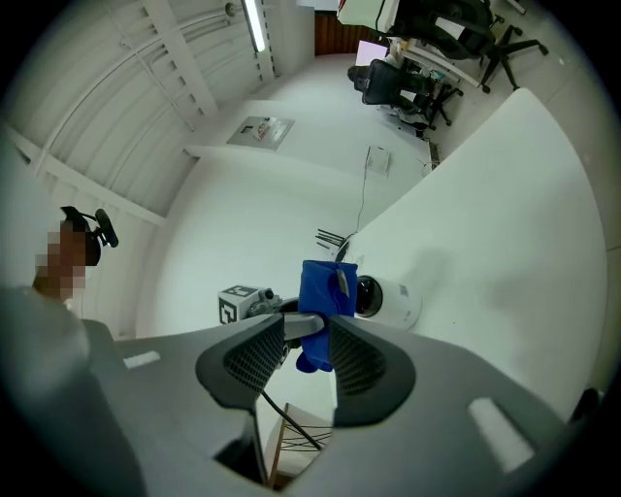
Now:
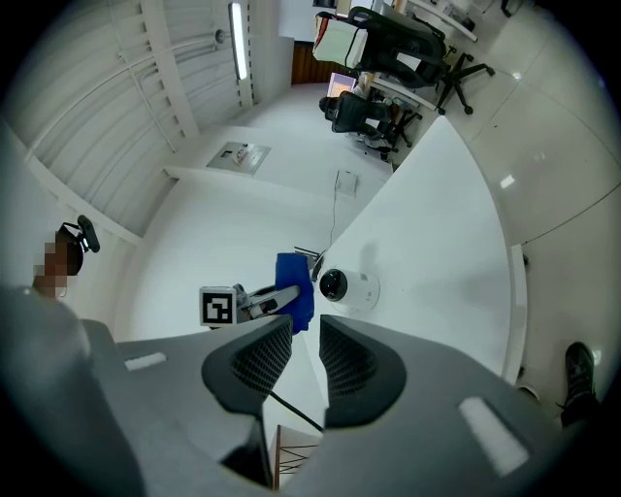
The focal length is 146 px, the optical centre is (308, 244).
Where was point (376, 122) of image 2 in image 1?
[413, 95]
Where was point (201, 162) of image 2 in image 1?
[221, 139]
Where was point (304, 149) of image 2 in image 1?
[331, 123]
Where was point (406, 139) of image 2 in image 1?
[445, 116]
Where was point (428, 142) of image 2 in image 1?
[503, 120]
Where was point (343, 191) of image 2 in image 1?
[375, 170]
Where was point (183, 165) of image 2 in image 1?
[203, 143]
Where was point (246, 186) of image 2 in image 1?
[269, 163]
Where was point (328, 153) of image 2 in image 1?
[358, 127]
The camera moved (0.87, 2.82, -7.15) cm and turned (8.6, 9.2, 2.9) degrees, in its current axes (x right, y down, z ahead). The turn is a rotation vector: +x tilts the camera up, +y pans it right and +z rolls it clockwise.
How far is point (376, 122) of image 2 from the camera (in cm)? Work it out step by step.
In image 1: (413, 95)
Lens distortion: too large to triangulate
Depth by eye ≈ 134.5 cm
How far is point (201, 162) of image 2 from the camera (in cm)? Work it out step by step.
In image 1: (221, 139)
Lens distortion: too large to triangulate
Depth by eye ≈ 127.1 cm
